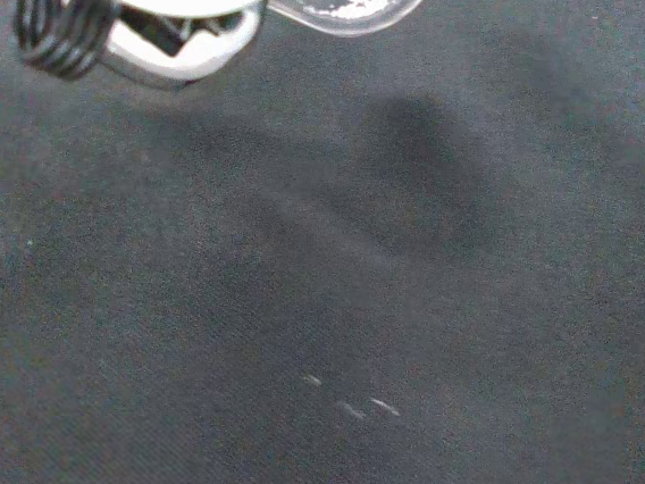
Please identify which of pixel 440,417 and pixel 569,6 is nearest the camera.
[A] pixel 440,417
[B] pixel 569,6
[A] pixel 440,417
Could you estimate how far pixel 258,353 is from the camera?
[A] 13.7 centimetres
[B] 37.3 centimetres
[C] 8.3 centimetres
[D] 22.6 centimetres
[A] 13.7 centimetres
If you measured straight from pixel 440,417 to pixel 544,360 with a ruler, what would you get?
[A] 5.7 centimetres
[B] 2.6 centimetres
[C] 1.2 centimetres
[B] 2.6 centimetres
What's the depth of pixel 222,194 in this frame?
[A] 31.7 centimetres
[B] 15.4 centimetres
[B] 15.4 centimetres
